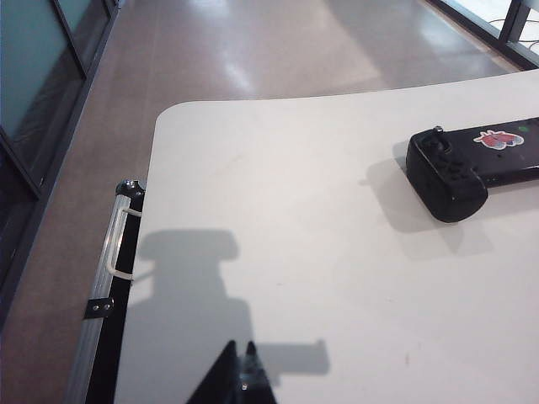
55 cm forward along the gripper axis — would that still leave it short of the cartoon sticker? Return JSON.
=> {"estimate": false}
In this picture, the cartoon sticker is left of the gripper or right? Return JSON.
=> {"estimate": "right"}
